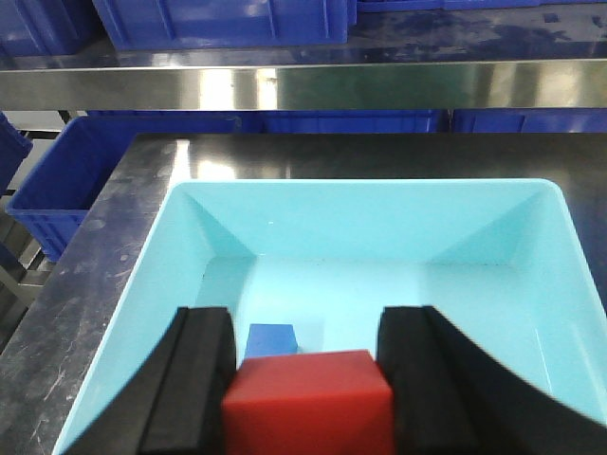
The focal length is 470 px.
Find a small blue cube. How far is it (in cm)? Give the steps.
Location: (272, 337)
Opposite edges: (247, 341), (295, 336)
Span in the image = sqrt((295 - 247)^2 + (341 - 336)^2) = 48 px
Physical span ≈ 3.8 cm
Depth = focal length * physical span / span in the image = 470 * 3.8 / 48 = 37.2 cm
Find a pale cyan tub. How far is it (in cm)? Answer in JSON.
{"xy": [143, 284], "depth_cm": 34.5}
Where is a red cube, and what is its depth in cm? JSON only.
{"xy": [309, 404], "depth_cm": 8.7}
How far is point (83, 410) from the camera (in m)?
0.28
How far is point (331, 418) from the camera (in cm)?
8.7
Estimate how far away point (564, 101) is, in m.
0.52
